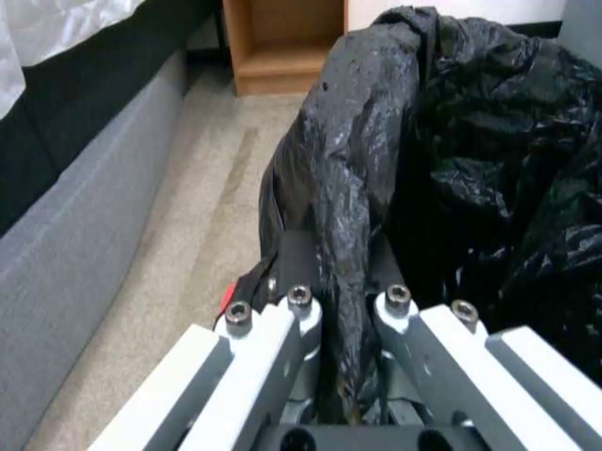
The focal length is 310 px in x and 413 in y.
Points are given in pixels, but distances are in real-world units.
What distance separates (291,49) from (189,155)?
54.9cm

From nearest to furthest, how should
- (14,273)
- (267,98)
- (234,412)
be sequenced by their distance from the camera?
1. (234,412)
2. (14,273)
3. (267,98)

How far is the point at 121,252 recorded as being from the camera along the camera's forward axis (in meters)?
0.586

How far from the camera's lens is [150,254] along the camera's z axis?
63.3 cm

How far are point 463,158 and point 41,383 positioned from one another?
0.561m

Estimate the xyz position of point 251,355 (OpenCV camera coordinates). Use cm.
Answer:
(-1.2, 2.4, 7.5)

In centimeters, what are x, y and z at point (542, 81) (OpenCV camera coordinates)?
(12.8, -5.7, 16.2)

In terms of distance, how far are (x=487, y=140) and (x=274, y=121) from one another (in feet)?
2.752

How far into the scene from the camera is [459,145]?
0.176m

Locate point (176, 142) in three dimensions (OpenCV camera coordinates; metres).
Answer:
(-0.379, -0.186, 0.931)

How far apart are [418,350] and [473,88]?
126mm

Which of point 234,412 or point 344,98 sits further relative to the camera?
point 344,98

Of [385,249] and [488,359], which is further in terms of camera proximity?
[385,249]

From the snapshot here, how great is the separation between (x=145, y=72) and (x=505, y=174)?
30.24 inches

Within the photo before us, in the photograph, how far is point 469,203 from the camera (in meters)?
0.186

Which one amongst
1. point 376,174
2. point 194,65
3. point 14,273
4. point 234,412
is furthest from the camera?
point 194,65

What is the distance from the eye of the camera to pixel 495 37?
0.154 metres

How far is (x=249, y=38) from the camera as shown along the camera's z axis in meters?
1.212

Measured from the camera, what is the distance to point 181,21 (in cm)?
88.5

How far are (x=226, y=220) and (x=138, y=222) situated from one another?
184 mm

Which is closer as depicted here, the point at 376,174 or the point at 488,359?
the point at 488,359

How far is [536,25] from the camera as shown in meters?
1.185

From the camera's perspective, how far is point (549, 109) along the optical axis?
0.166 m
